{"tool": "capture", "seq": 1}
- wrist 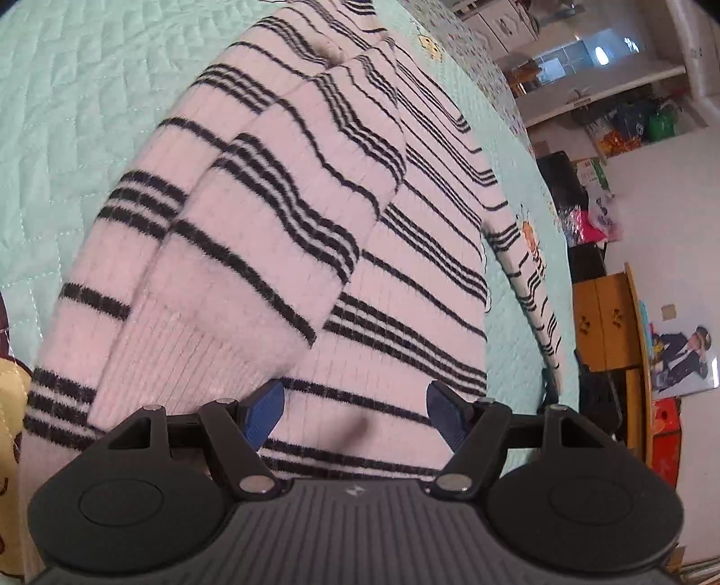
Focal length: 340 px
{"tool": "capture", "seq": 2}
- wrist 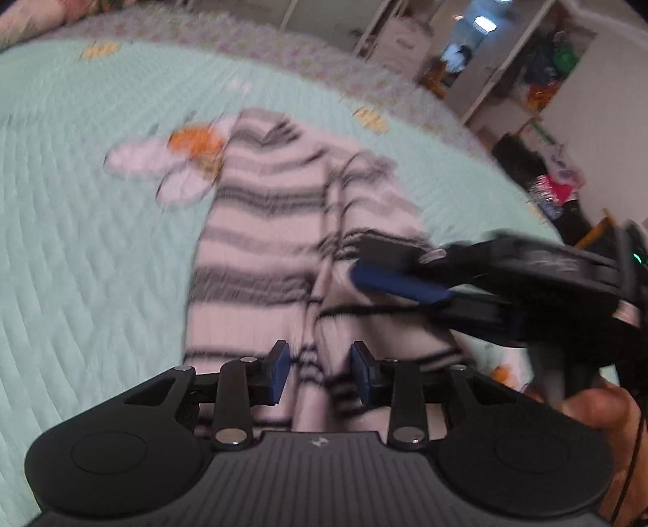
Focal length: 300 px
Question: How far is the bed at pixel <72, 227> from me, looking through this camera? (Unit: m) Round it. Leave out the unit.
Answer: 0.16

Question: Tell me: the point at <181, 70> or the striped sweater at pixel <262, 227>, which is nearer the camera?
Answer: striped sweater at pixel <262, 227>

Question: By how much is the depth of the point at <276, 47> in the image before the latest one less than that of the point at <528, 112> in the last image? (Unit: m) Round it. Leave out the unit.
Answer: 1.50

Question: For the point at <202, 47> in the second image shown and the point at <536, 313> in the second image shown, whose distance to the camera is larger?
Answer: point at <202, 47> in the second image shown

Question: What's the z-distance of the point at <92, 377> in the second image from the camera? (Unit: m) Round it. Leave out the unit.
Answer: 0.12

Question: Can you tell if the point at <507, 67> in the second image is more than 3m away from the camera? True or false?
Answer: false

